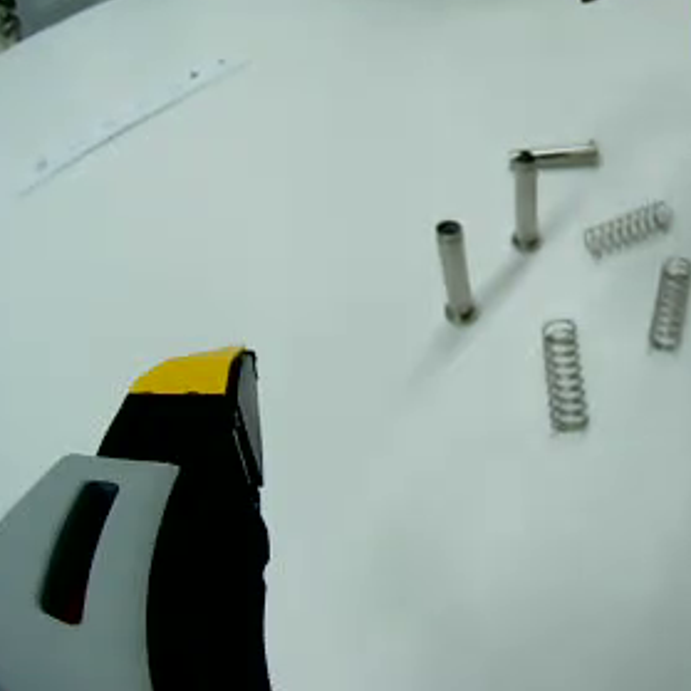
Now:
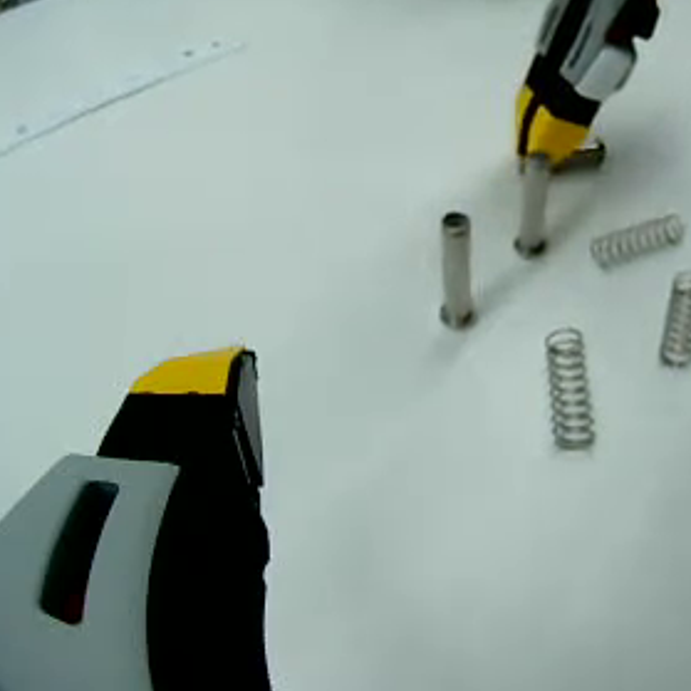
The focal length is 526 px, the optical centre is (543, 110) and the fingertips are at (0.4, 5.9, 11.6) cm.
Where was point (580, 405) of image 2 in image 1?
[575, 390]
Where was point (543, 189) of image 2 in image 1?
[534, 185]
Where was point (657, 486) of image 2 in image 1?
[648, 464]
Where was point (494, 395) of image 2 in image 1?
[494, 386]
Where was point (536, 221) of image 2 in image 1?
[529, 217]
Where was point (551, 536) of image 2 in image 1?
[550, 513]
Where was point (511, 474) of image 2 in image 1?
[510, 460]
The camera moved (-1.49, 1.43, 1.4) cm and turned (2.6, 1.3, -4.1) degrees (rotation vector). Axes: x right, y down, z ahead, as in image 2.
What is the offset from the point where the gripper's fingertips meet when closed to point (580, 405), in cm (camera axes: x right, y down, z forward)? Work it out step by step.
Match in image 1: (575, 390)
Lens distortion: too large to triangulate
Depth by eye ≈ 18.9 cm
Right of the camera ≈ 1.5 cm
Down from the camera ≈ 12.0 cm
Offset = (right, down, depth) − fingertips = (1.5, 12.0, 18.9) − (0.4, 5.9, 11.6) = (1.1, 6.1, 7.3) cm
Would the fingertips close on that exact spot? no
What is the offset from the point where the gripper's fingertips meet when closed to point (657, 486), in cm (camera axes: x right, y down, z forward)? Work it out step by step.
Match in image 1: (648, 464)
Lens distortion: too large to triangulate
Depth by eye ≈ 15.7 cm
Right of the camera ≈ 4.3 cm
Down from the camera ≈ 14.1 cm
Offset = (right, down, depth) − fingertips = (4.3, 14.1, 15.7) − (0.4, 5.9, 11.6) = (3.9, 8.2, 4.1) cm
Would the fingertips close on that exact spot? no
